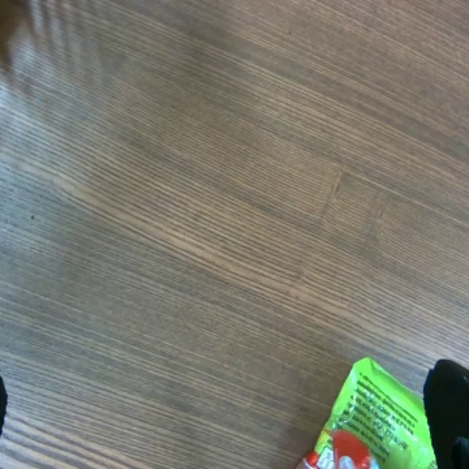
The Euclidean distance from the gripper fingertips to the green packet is 201 mm.
